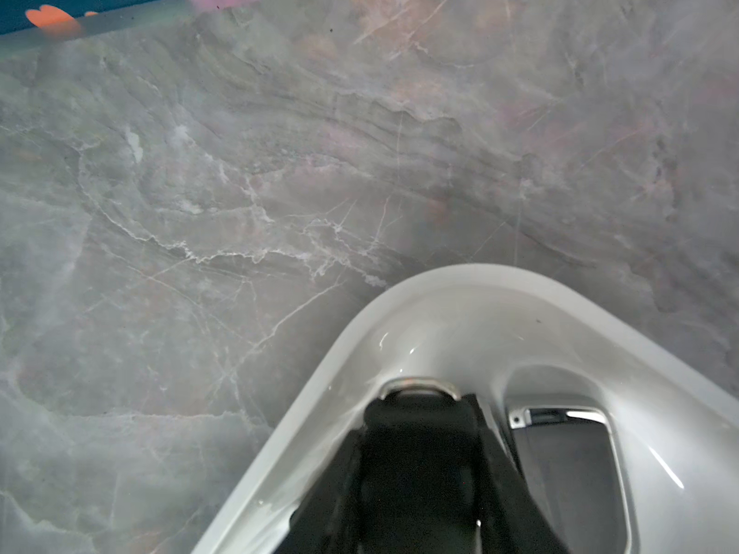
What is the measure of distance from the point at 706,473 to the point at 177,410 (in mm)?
249

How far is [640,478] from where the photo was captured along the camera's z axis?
4.69 inches

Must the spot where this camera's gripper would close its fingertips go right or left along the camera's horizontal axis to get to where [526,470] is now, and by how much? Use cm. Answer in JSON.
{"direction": "right", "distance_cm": 4.9}

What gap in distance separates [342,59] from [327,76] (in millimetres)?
13

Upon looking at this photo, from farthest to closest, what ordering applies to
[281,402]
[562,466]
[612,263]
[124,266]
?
[124,266]
[281,402]
[612,263]
[562,466]

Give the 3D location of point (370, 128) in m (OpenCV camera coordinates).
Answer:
(0.002, -0.076, 0.170)

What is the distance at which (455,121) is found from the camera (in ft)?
0.52

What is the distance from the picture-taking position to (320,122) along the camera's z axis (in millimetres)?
178

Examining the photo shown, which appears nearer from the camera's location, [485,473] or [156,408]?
[485,473]

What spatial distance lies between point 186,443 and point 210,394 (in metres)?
0.03

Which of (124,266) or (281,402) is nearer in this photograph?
(281,402)

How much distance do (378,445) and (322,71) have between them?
18.4 centimetres

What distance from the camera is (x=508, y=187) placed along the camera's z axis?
14.8cm

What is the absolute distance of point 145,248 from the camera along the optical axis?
0.20 metres

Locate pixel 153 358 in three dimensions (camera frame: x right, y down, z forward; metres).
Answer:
(-0.116, 0.041, 0.187)

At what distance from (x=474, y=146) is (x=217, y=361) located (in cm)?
17.2

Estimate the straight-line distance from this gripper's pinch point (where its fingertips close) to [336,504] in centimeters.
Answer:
3.4

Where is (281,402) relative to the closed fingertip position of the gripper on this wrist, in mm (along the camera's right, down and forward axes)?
(-56, 10, 70)

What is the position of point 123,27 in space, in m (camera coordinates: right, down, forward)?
(-0.160, -0.154, 0.224)

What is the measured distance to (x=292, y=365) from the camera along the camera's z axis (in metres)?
0.17

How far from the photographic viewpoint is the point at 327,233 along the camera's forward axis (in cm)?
16.9

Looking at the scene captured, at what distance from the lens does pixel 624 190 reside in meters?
0.13

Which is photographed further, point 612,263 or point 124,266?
point 124,266

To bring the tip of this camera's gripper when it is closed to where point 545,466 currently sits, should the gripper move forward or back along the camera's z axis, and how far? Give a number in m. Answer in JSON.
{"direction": "forward", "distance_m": 0.018}

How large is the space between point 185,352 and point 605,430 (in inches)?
8.01

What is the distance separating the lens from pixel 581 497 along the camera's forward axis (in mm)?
108

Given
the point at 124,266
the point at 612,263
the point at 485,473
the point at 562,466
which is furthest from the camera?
the point at 124,266
